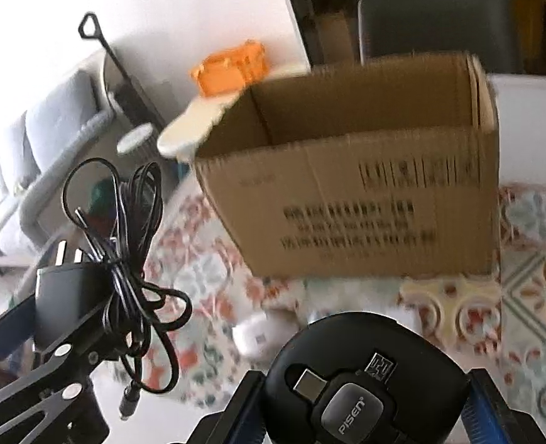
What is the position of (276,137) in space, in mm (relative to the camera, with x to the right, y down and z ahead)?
(2, -95, 431)

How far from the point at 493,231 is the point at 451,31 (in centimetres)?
73.3

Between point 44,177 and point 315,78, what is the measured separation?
1.67 meters

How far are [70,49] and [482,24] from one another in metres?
2.22

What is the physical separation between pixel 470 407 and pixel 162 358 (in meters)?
0.35

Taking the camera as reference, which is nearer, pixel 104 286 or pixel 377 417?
pixel 377 417

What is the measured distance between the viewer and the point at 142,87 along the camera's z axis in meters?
2.02

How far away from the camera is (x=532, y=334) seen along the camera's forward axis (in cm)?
24.7

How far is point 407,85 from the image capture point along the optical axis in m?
0.35

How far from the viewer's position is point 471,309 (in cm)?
28.6

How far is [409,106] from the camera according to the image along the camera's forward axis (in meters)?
0.36

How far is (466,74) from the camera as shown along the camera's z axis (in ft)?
1.03

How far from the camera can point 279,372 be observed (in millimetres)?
100

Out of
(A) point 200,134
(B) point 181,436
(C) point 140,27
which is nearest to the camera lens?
(B) point 181,436

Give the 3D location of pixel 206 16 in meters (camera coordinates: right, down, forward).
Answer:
(-0.356, -0.949, 1.612)

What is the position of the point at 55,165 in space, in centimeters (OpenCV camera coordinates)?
(-106.3, -30.0, 165.1)

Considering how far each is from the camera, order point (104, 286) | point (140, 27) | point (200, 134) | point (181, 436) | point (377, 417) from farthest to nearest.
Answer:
1. point (140, 27)
2. point (200, 134)
3. point (181, 436)
4. point (104, 286)
5. point (377, 417)

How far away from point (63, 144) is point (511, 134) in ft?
7.46

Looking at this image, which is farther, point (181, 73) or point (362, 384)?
point (181, 73)

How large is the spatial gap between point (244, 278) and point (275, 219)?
11.6 centimetres

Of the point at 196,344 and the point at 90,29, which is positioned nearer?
the point at 196,344

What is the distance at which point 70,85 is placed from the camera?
1900 mm

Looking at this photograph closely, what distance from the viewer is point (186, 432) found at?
307 millimetres
